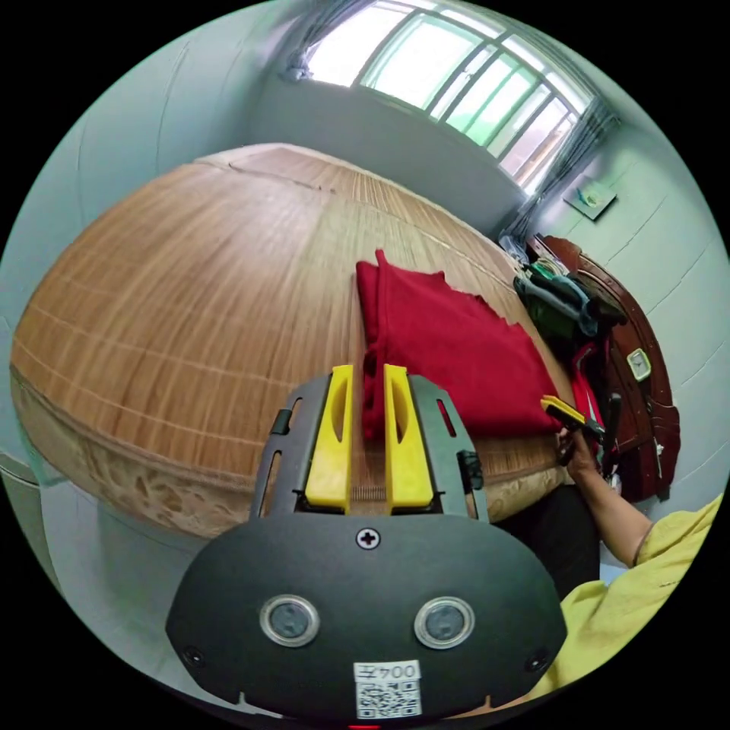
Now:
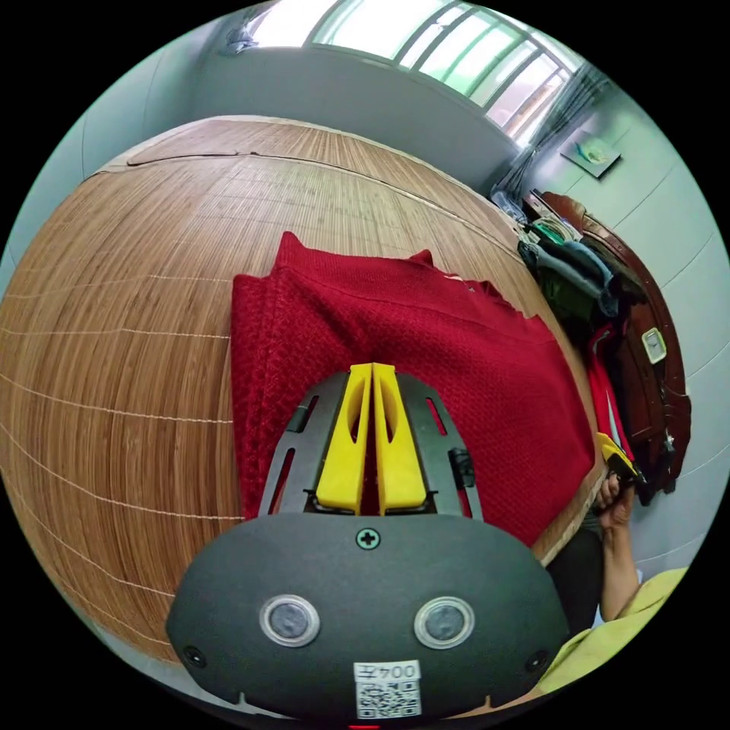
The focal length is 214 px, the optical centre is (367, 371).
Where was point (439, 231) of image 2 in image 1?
[451, 266]
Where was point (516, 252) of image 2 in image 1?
[511, 285]
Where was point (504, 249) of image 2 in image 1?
[500, 282]
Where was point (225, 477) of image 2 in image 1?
[354, 336]
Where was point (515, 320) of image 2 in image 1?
[496, 319]
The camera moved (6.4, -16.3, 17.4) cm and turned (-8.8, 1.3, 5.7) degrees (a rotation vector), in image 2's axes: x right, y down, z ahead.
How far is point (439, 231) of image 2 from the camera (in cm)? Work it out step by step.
Match in image 1: (451, 266)
Lens distortion: too large to triangulate
Estimated depth ≈ 38.2 cm
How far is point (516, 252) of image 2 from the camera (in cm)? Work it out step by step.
Match in image 1: (511, 285)
Lens distortion: too large to triangulate
Estimated depth ≈ 65.8 cm
